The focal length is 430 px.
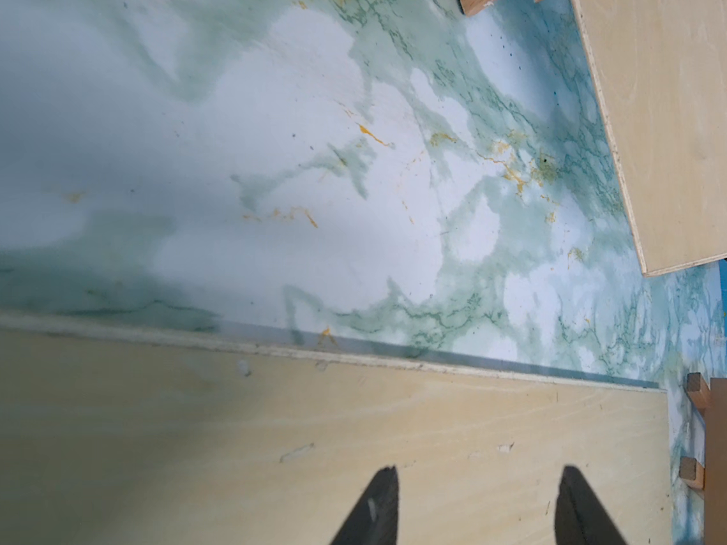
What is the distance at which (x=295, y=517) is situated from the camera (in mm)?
131

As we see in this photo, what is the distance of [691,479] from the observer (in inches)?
13.90

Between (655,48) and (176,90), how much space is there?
0.591 ft

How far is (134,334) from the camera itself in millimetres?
113

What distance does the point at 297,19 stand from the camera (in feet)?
0.483

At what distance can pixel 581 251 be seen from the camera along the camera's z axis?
10.36 inches

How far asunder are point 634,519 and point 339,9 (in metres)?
0.335

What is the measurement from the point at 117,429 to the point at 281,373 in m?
0.037

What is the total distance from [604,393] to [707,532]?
246 mm

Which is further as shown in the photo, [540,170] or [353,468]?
[540,170]

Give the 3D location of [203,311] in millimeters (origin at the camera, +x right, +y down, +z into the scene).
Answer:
(-39, 9, 127)

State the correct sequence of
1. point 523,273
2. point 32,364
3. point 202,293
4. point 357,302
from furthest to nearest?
point 523,273 > point 357,302 > point 202,293 > point 32,364

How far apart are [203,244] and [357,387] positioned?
0.061 meters

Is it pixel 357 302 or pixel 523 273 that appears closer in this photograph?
pixel 357 302

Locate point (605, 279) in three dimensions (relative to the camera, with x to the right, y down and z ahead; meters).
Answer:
(0.178, 0.005, 0.286)

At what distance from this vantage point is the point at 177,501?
115 millimetres

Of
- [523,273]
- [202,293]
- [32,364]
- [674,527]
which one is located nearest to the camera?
[32,364]

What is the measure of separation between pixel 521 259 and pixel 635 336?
176 millimetres

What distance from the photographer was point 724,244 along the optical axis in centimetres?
18.2

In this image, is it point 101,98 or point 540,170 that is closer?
point 101,98

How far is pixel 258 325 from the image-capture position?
0.135 metres

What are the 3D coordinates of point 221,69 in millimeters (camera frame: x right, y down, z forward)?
(-38, -54, 132)

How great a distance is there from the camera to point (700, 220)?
7.14 inches
